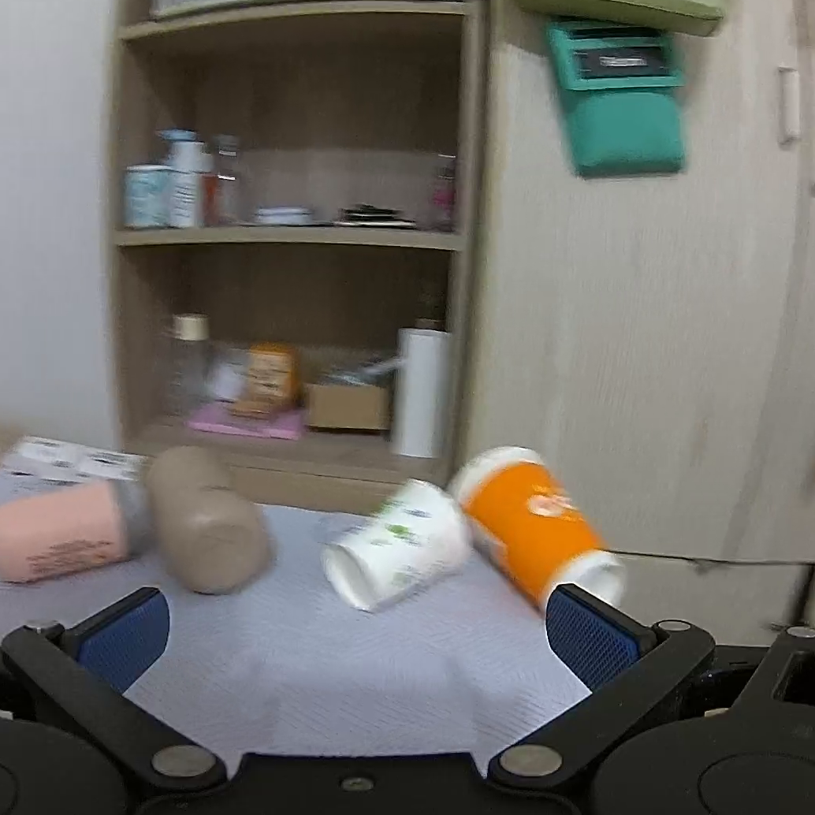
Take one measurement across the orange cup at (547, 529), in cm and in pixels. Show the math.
Real span ~ 7.0 cm
Endpoints: (499, 566), (575, 508)
Apparent span = sqrt((575 - 499)**2 + (566 - 508)**2) = 96 px
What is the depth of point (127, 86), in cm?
65.0
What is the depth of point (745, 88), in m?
0.46
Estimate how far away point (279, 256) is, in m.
0.96
